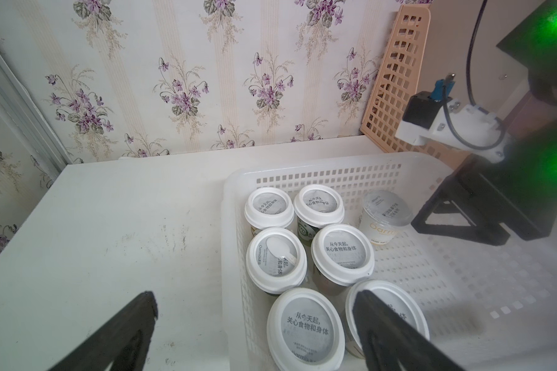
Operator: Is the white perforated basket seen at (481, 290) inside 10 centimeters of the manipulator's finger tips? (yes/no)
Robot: No.
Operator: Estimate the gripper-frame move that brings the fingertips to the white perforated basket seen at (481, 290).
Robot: Right 29.4 centimeters, down 15.1 centimeters and forward 12.0 centimeters.
